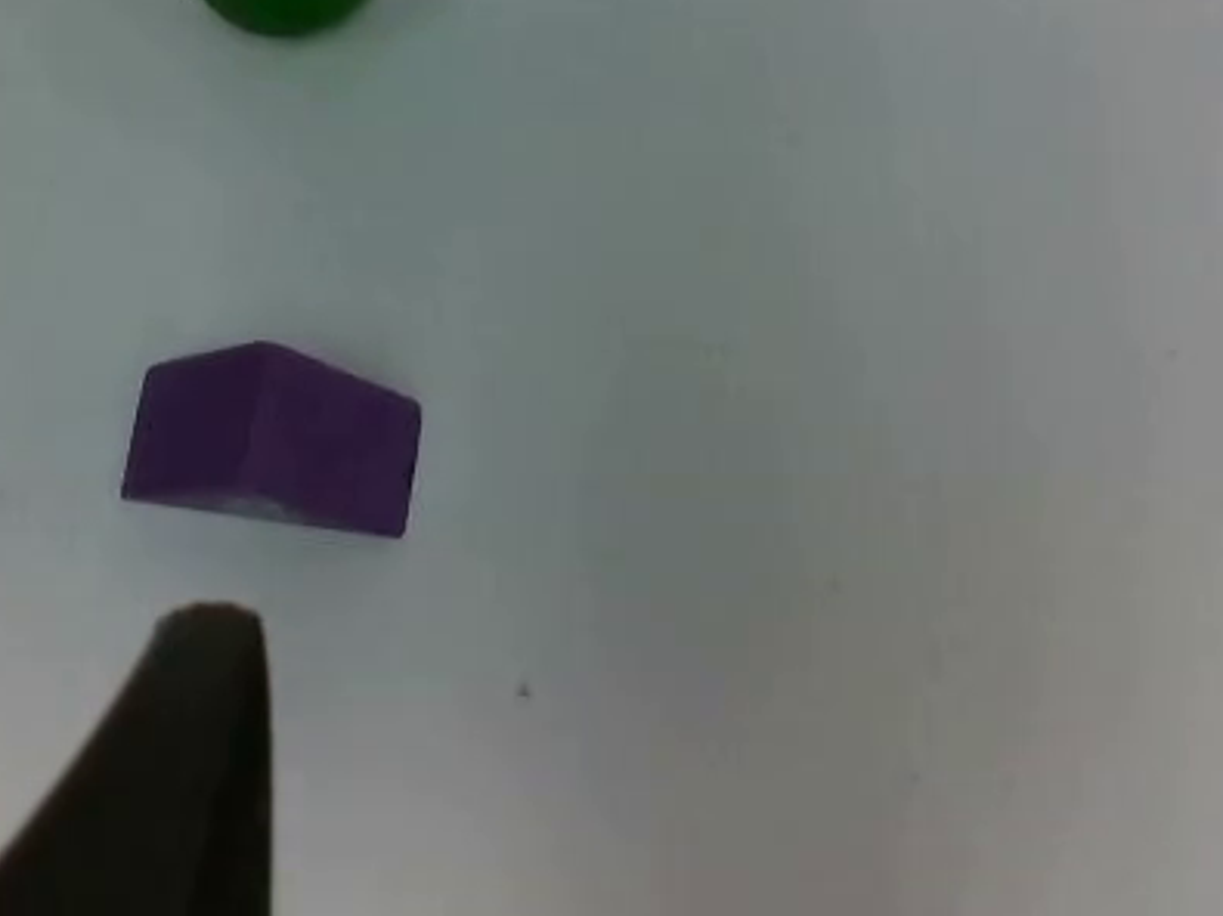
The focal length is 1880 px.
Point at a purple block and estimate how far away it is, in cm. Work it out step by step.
Pixel: (246, 431)
Edge pixels: (139, 412), (415, 452)
Apparent size = sqrt((415 - 139)^2 + (452 - 412)^2) = 279 px
Actual size ≈ 5.7 cm
Distance from the camera = focal length * actual size / apparent size = 1880 * 5.7 / 279 = 38.4 cm
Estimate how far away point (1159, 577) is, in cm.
36.7
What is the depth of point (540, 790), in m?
0.359
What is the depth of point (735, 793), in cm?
35.7
